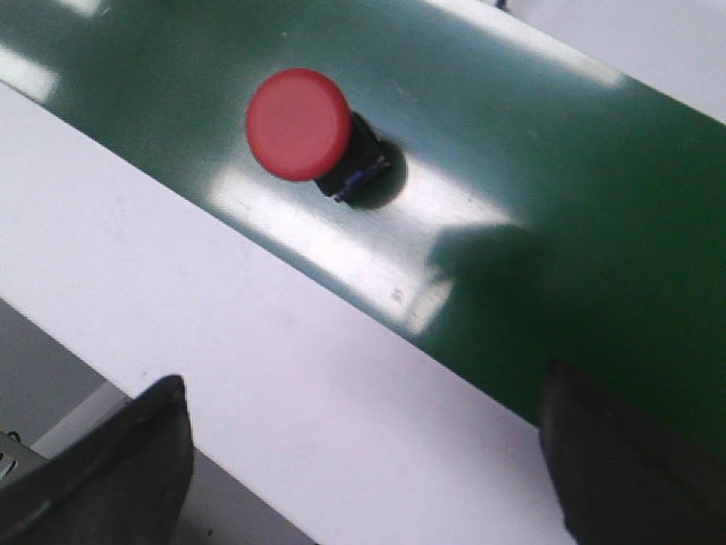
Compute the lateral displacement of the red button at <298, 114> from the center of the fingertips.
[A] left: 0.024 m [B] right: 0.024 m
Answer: A
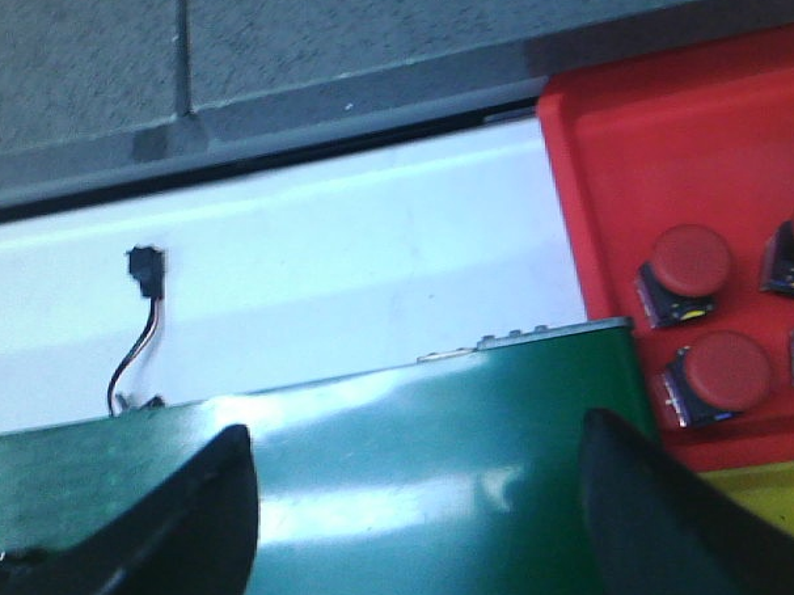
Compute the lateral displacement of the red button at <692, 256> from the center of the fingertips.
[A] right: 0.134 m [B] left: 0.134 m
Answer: A
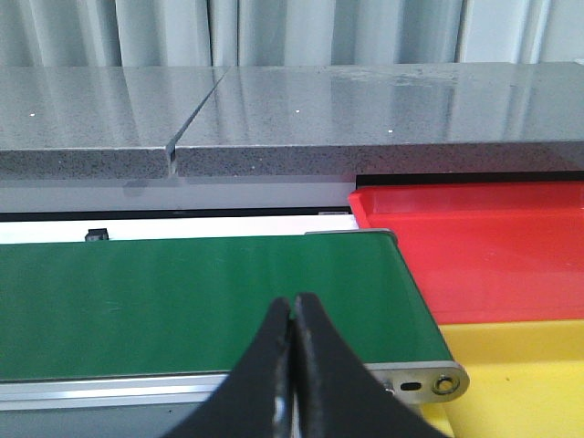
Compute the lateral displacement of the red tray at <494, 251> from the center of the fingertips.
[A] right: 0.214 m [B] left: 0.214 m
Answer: A
